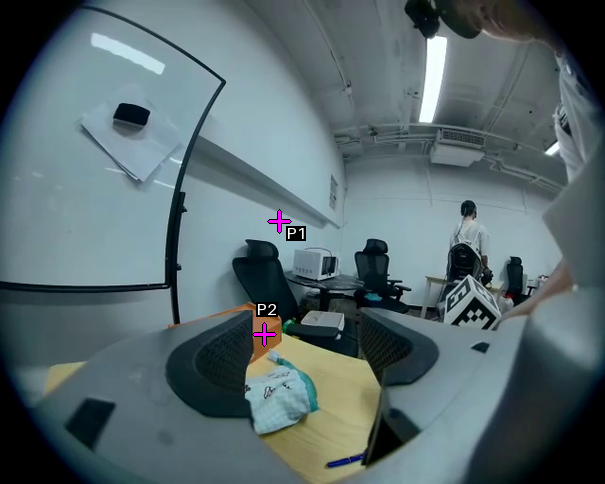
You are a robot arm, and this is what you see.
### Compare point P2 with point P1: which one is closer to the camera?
Point P2

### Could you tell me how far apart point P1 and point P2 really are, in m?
1.12 meters

